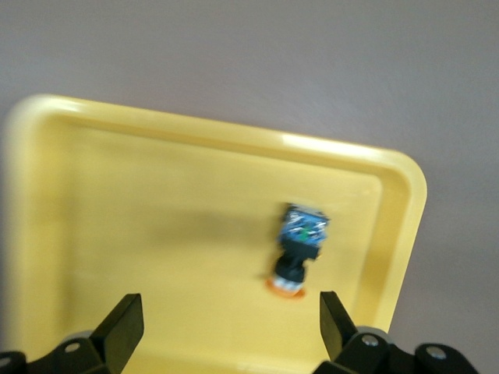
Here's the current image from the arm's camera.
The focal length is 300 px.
<question>Along the viewing direction, how far away is the yellow tray at (x=160, y=206), in m?</question>
<answer>around 0.274 meters</answer>
<question>Could you tell me how far to the left or right the yellow tray at (x=160, y=206) is from the fingers, in m?</question>
<answer>left: 0.071 meters</answer>
<question>camera view, up or down, to get the fingers pointed at the yellow tray at (x=160, y=206)</question>
<answer>up</answer>
